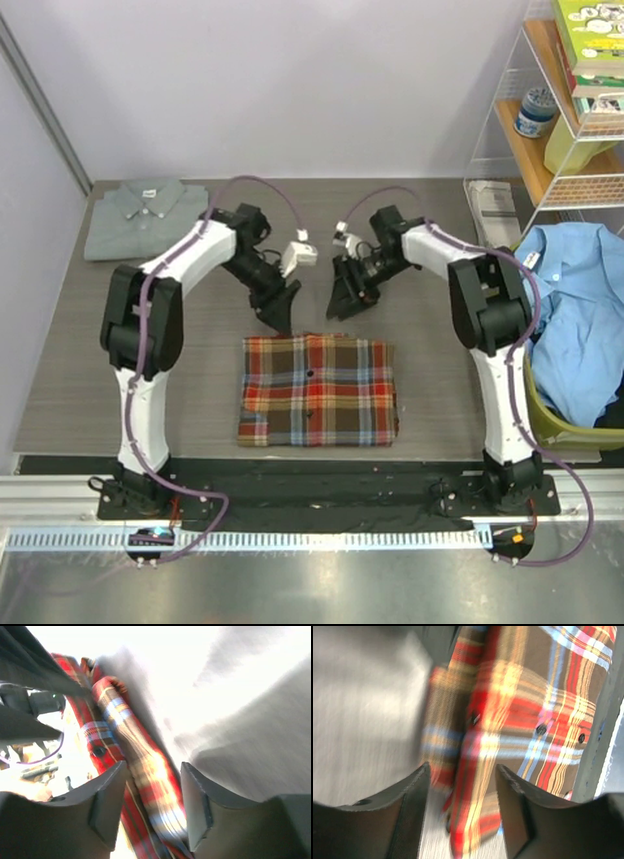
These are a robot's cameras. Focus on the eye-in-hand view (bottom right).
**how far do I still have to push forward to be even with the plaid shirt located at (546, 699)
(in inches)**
2.9

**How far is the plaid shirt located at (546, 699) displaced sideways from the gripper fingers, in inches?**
right by 3.2

